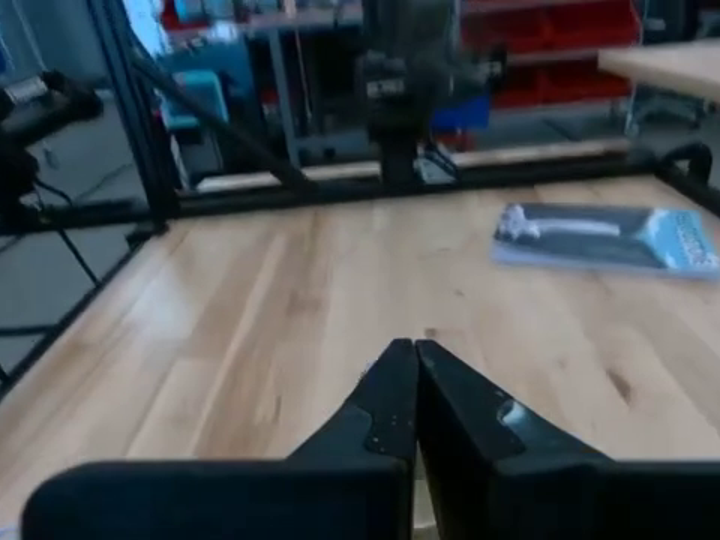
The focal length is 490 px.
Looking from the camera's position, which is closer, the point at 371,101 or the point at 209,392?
the point at 209,392

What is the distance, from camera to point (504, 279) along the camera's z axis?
0.49 m

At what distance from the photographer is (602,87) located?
2.75 meters

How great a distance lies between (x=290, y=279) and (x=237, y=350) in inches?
4.86

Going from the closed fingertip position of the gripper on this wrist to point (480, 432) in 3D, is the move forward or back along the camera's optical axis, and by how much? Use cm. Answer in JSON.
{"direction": "back", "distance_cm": 4.5}

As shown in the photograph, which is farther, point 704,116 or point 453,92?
point 704,116

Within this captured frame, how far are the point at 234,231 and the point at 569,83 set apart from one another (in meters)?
2.69

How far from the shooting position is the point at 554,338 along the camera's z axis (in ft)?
1.32

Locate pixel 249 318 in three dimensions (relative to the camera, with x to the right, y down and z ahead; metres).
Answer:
(-0.107, 0.048, 0.478)

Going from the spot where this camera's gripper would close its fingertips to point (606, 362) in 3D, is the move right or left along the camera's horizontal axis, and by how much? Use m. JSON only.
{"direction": "right", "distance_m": 0.177}

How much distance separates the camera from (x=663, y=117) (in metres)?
3.00

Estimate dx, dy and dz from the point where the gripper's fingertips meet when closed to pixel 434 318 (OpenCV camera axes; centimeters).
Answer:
(5.6, 2.5, 33.5)

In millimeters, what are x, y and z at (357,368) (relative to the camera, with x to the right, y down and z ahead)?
(-2, 80, 397)

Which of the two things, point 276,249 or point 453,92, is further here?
point 276,249

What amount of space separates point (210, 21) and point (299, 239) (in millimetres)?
2199

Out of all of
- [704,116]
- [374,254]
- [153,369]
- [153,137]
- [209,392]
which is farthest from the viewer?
[704,116]

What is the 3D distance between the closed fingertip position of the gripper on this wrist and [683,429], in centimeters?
29.0

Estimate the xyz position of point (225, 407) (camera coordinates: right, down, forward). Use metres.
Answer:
(-0.103, 0.105, 0.373)

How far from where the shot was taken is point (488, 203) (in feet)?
2.17

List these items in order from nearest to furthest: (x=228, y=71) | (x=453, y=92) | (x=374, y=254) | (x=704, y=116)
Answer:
(x=453, y=92) < (x=374, y=254) < (x=228, y=71) < (x=704, y=116)

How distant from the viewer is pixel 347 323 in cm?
45.4

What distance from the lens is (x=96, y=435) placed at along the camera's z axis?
36.1 centimetres

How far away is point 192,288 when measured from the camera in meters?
0.55

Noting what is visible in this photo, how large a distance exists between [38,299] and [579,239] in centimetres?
230.8

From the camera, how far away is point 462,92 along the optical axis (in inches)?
19.44

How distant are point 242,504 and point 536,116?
3.21 m

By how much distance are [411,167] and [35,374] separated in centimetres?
51.1
